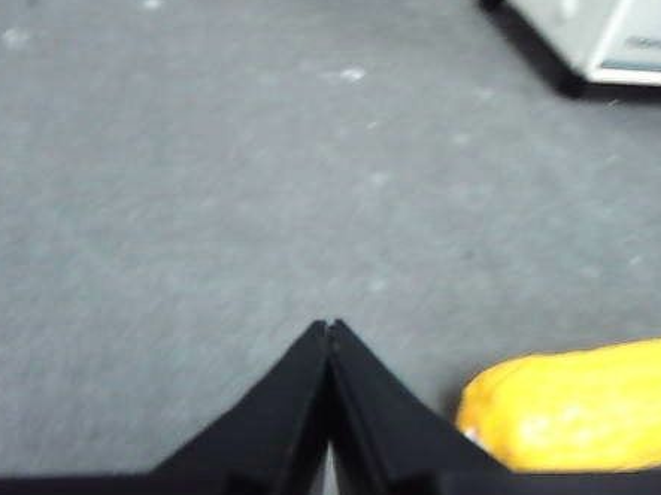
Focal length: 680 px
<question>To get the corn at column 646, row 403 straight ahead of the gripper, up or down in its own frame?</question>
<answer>down</answer>
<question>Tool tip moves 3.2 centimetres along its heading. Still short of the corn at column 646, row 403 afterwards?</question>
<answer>yep</answer>
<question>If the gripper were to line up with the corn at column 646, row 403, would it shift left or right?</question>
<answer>right</answer>
